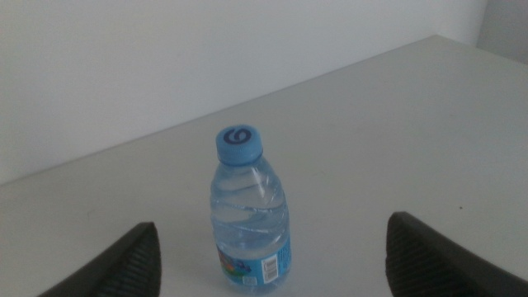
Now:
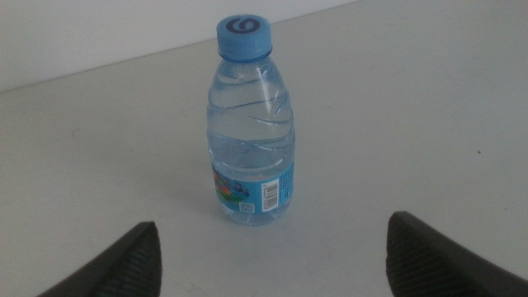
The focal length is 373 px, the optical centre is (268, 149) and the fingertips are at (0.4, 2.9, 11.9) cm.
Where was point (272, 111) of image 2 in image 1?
[266, 200]
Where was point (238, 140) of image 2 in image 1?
[238, 226]
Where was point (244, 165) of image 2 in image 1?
[245, 246]
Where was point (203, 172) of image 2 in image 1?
[208, 244]
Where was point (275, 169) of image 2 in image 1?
[272, 247]
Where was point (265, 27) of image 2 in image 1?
[255, 135]
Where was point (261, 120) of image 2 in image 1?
[257, 209]
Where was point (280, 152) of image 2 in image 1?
[275, 232]
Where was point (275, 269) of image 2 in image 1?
out of view
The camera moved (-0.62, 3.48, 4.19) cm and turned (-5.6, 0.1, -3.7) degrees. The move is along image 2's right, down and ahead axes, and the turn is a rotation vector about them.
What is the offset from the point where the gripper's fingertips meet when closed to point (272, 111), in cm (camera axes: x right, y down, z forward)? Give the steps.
Match in image 1: (266, 200)
Lens distortion: small
Without the rotation = (266, 200) rotated by (5.6, -0.1, 3.7) degrees = (263, 163)
Disparity in y = 163 − 111 = 52 px
Pixels from centre = 163 − 149 = 14 px
Depth = (focal length × move down − pixels from centre × move ahead) / disparity = (373 × 3.48 − 14 × 4.19) / 52 = (1298.04 − 58.66) / 52 = 1239.38 / 52 = 23.8 cm
Right of the camera = (x − centre x) × depth / focal length = (272 − 268) × 23.8 / 373 = 0.3 cm
Down from the camera = (y − centre y) × depth / focal length = (111 − 149) × 23.8 / 373 = -2.4 cm
From the fingertips = (right, down, depth) − fingertips = (0.3, -2.4, 23.8) − (0.4, 2.9, 11.9) = (-0.1, -5.3, 11.9) cm
Between the fingers? no
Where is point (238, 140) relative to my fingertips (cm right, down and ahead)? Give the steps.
Match in image 1: (238, 226)
Lens distortion: small
Without the rotation = (238, 226) rotated by (5.6, -0.1, 3.7) degrees = (234, 187)
Disparity in y = 187 − 140 = 47 px
Pixels from centre = 187 − 149 = 38 px
Depth = (focal length × move down − pixels from centre × move ahead) / disparity = (373 × 3.48 − 38 × 4.19) / 47 = (1298.04 − 159.22) / 47 = 1138.82 / 47 = 24.2 cm
Right of the camera = (x − centre x) × depth / focal length = (238 − 268) × 24.2 / 373 = -1.9 cm
Down from the camera = (y − centre y) × depth / focal length = (140 − 149) × 24.2 / 373 = -0.6 cm
From the fingertips = (right, down, depth) − fingertips = (-1.9, -0.6, 24.2) − (0.4, 2.9, 11.9) = (-2.3, -3.5, 12.3) cm
Between the fingers? no
